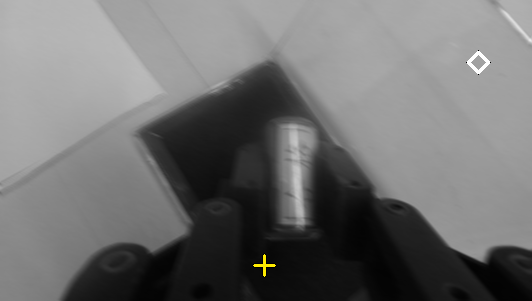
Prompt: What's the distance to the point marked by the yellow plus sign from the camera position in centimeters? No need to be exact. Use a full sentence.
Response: The z-distance from the camera to the point marked by the yellow plus sign is 13 centimetres.

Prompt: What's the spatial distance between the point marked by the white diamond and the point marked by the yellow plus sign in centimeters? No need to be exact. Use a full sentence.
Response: The actual distance between the point marked by the white diamond and the point marked by the yellow plus sign is close to 20 centimetres.

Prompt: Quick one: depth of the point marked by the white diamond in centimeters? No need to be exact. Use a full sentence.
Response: Looking through the camera, the point marked by the white diamond is about 19 centimetres away.

